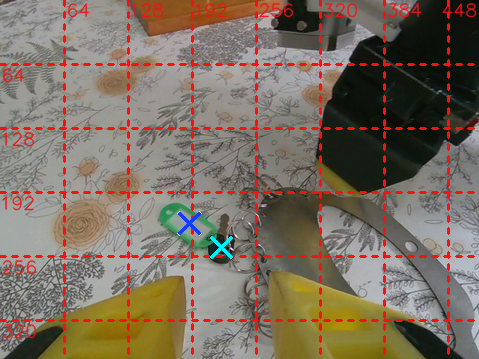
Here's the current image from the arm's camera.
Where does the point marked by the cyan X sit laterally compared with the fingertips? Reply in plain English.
Best guess: 2mm left.
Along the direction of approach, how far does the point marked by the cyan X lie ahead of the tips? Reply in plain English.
Approx. 106mm.
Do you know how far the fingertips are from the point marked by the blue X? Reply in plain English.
That's about 144mm.
